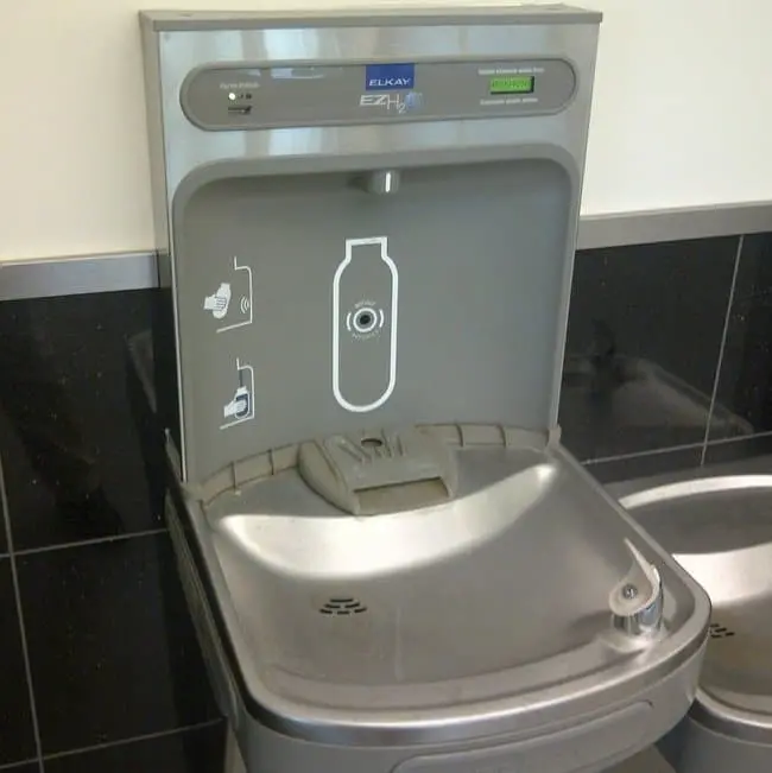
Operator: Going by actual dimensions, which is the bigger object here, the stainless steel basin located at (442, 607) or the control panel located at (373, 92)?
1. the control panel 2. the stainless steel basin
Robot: 2
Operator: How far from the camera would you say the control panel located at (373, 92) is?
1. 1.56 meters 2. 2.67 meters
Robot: 1
